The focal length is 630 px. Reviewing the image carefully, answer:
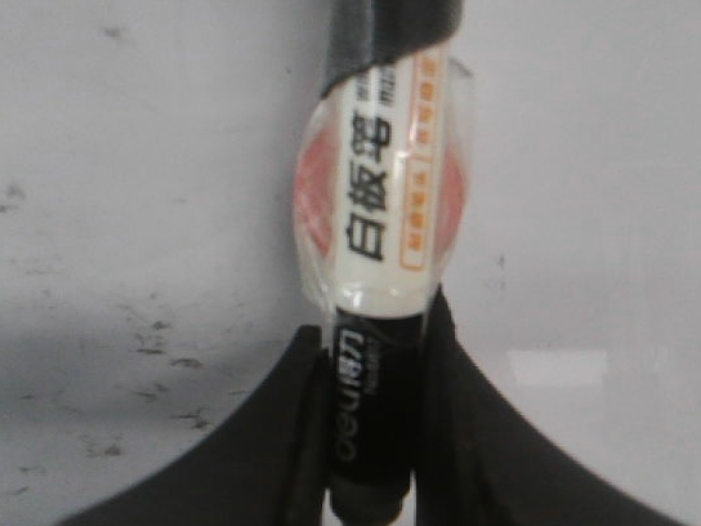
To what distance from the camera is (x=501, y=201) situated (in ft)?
0.436

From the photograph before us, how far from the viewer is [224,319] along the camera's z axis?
0.478 ft

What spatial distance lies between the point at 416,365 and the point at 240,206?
0.052 m

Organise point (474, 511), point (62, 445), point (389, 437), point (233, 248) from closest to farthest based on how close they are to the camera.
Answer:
point (474, 511) → point (389, 437) → point (233, 248) → point (62, 445)

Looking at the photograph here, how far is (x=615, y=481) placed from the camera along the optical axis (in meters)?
0.173

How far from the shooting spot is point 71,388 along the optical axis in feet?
0.504

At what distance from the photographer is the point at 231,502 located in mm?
67

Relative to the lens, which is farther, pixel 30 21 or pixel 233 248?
pixel 233 248

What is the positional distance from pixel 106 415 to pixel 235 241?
0.057 meters

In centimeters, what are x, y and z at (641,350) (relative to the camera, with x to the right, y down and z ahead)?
(7.0, 2.1, 15.2)

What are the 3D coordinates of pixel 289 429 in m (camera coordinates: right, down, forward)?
(-0.008, 0.022, 0.085)

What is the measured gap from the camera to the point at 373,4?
0.302ft

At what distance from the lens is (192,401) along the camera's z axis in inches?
6.16

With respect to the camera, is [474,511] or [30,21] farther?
[30,21]

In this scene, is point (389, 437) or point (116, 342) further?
point (116, 342)

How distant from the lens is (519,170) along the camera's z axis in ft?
0.425

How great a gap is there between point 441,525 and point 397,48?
6.7cm

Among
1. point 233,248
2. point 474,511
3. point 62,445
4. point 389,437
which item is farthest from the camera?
point 62,445

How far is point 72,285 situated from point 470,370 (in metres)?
0.089

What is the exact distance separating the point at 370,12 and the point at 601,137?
60 millimetres

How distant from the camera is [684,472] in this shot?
0.172 m

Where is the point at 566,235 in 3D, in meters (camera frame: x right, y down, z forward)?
(0.047, -0.006, 0.137)

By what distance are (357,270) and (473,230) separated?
4.2 centimetres
